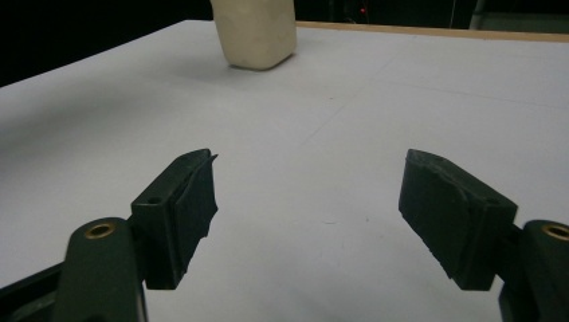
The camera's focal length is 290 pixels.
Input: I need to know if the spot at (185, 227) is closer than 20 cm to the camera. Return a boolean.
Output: true
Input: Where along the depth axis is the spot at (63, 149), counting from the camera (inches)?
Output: The spot at (63, 149) is at a depth of 11.0 in.
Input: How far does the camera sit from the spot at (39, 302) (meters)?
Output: The spot at (39, 302) appears at a camera distance of 0.061 m.
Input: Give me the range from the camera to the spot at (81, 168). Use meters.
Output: Seen from the camera, the spot at (81, 168) lies at a depth of 0.251 m.
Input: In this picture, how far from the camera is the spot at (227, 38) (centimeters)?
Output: From the lens, the spot at (227, 38) is about 35.3 cm away.
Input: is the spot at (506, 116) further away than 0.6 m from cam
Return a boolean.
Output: false
